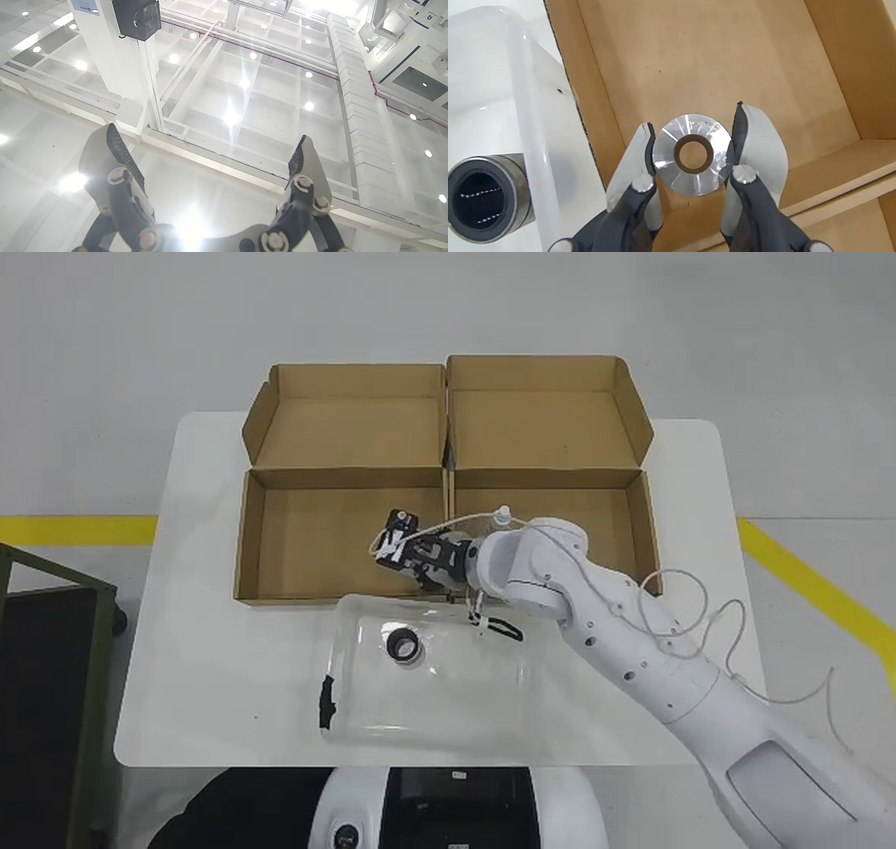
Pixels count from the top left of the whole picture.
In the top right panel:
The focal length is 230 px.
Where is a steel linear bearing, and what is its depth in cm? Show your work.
Pixel: (485, 196)
Edges: (476, 156), (493, 241)
Apparent span = √((493 − 476)² + (241 − 156)²) = 87 px
Actual span ≈ 4.9 cm
Depth = focal length × actual span / apparent span = 230 × 4.9 / 87 = 13.0 cm
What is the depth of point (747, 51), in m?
0.206
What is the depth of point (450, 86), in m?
0.157
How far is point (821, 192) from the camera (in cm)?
13.6
